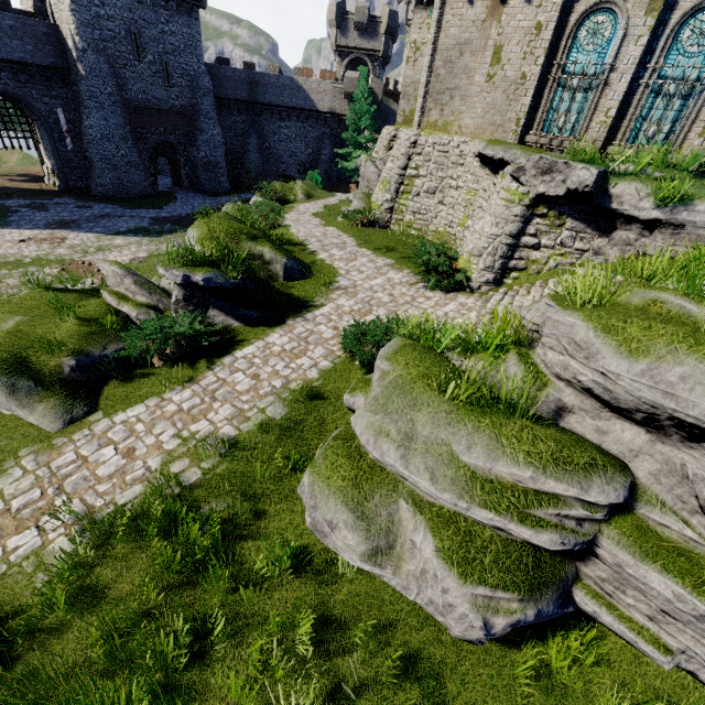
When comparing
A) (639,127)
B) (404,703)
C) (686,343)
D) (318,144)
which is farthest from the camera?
(318,144)

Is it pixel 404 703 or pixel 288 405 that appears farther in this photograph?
pixel 288 405

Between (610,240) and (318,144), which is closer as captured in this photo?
(610,240)

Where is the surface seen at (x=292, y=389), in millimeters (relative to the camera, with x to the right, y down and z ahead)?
(-1325, 815, 7781)

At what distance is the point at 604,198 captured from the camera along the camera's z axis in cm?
1019

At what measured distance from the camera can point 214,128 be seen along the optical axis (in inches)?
1332

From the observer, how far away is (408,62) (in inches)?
750

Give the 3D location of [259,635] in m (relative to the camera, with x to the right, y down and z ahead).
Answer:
(-1.18, 3.59, 4.48)

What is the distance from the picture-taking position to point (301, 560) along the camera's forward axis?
530 centimetres

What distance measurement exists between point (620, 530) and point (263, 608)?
4.51 meters

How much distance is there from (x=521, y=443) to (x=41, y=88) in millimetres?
40144

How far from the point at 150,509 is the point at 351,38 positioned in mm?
46795

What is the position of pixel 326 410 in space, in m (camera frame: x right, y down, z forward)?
(-0.55, 1.23, 7.47)

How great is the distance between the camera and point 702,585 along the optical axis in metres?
3.56

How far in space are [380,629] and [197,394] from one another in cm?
536

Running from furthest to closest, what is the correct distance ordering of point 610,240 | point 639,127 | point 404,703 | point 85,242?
point 85,242 → point 639,127 → point 610,240 → point 404,703

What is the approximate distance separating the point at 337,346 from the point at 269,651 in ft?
20.3

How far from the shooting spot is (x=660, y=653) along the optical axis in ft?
12.3

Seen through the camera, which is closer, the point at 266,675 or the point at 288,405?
the point at 266,675

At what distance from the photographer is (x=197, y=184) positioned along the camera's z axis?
3516 centimetres

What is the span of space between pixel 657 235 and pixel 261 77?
40179 mm

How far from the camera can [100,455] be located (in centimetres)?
615

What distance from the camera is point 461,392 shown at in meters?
4.83
